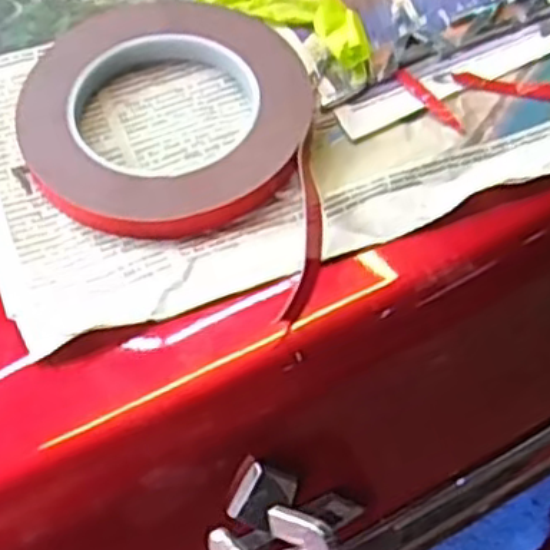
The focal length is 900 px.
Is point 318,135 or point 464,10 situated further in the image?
point 464,10

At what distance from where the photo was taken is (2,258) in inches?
14.23

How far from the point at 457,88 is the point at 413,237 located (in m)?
0.082

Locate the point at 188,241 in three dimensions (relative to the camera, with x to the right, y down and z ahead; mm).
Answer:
(-35, -13, 362)

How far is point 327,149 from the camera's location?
0.391 meters

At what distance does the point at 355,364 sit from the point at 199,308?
6.6 centimetres

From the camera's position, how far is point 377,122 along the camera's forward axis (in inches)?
15.64

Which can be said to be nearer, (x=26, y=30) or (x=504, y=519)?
(x=26, y=30)

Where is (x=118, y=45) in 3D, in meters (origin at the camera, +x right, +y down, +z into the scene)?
(-0.071, -0.102, 0.411)

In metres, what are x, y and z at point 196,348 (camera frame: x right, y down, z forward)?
(-0.029, 0.028, 0.337)

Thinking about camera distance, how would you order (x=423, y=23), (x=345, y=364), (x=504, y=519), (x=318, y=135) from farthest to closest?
(x=504, y=519) > (x=423, y=23) > (x=318, y=135) > (x=345, y=364)

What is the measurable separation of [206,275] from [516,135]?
14.8 centimetres

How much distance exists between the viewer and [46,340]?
335 mm

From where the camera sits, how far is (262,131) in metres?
0.383

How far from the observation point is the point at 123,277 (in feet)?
1.158

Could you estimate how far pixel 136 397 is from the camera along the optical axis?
0.327m

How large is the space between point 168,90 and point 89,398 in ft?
0.513

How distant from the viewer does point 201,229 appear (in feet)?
1.199

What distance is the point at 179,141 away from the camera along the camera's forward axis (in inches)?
15.58

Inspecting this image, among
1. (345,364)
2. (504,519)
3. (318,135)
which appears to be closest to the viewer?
(345,364)

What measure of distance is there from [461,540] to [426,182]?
306 mm

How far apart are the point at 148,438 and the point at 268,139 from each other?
0.136 m
